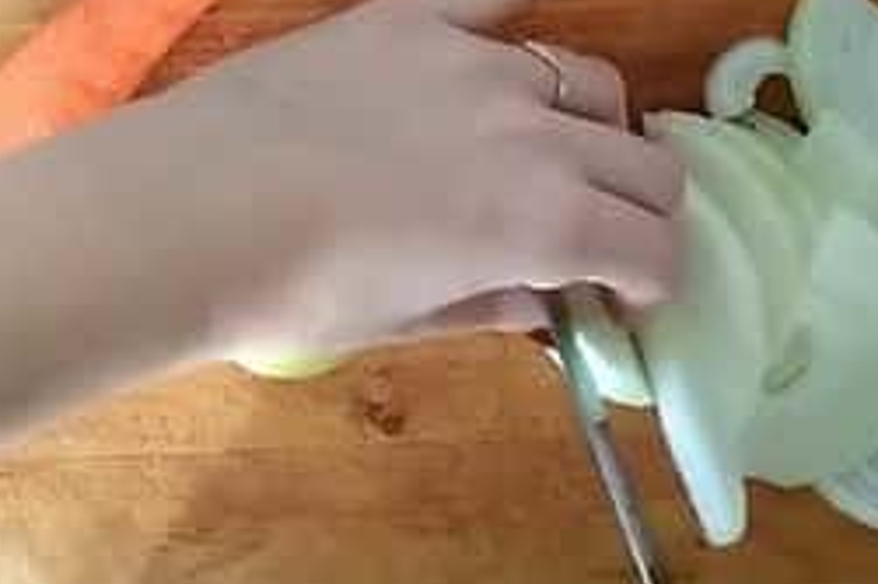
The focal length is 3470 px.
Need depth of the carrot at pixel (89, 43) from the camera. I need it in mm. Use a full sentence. The camera is separated from the carrot at pixel (89, 43) by 894 mm.
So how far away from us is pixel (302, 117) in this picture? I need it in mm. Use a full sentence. From the lens, pixel (302, 117) is about 787 mm away.
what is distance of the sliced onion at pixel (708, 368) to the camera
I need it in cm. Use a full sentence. In this image, the depth of the sliced onion at pixel (708, 368) is roughly 83.1 cm.
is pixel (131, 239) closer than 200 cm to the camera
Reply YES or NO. YES
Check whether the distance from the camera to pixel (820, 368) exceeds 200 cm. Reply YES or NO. NO
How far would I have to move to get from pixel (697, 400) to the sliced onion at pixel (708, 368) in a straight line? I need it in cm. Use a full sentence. Pixel (697, 400) and the sliced onion at pixel (708, 368) sit about 0.9 cm from each other.
